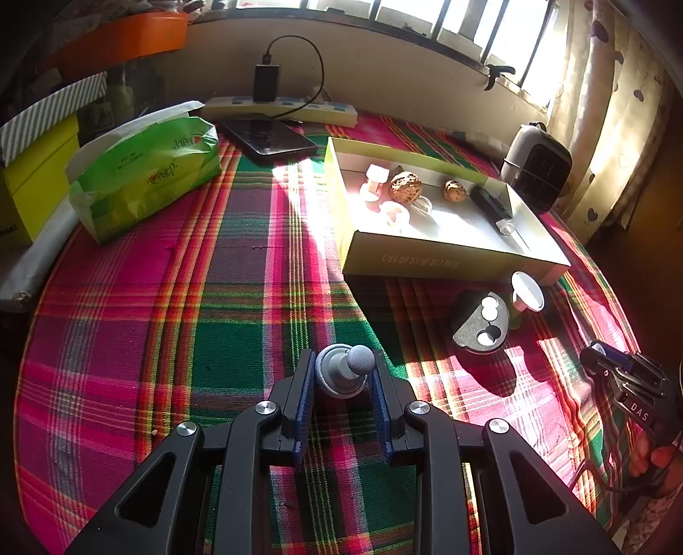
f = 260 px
<question>Tell me the distance from the viewpoint to the spot at (148, 435). Answer in millimeters.</question>
<answer>85 mm</answer>
<question>how far away is the spot at (239, 251) from the camera in this shot
Answer in millimeters.</question>
<answer>164 mm</answer>
<question>Please report the distance between the lens and the spot at (488, 431). Answer in millimeters.</question>
<answer>62 mm</answer>
<question>how far away is the spot at (150, 271) from the camera in this shot
Answer in millimeters.</question>
<answer>139 mm</answer>
